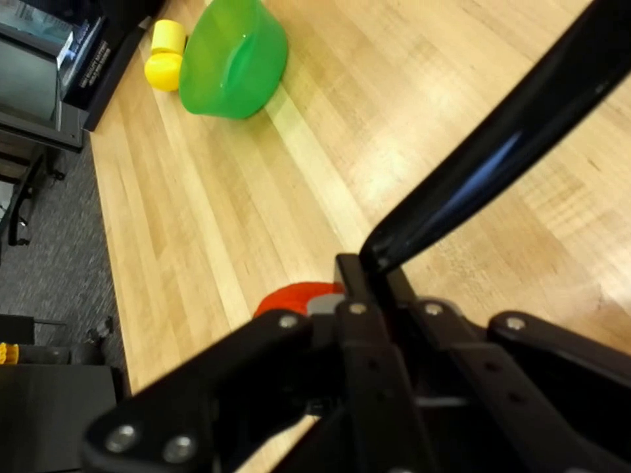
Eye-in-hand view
In the real scene, the point at [471, 183] and the black spoon at [492, 157] are separated by 8 mm, point to point.
Of the point at [41, 284] and the black spoon at [492, 157], the one with the larger depth is the point at [41, 284].
Comparing how far the point at [432, 267] and the point at [525, 454] are from the camera, the farther is the point at [432, 267].
Comparing the point at [114, 338] with the point at [217, 347], the object at greater depth is the point at [114, 338].
The point at [0, 130] appears at a camera distance of 3566 mm.
In camera coordinates, the point at [471, 183] has a depth of 110 mm.
The segment joining the point at [114, 338] and the point at [217, 347] has a length of 2896 mm.
The point at [525, 454] and the point at [0, 130] are 4353 mm apart.
